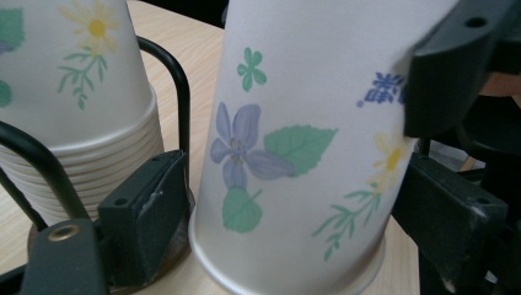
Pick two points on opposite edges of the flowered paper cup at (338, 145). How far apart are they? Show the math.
True span ≈ 4.5 cm
Endpoints: (212, 122), (408, 158)
Span in pixels = √((408 - 212)² + (158 - 122)²) = 199 px
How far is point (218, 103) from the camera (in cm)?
6.2
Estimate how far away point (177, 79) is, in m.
0.134
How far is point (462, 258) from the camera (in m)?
0.061
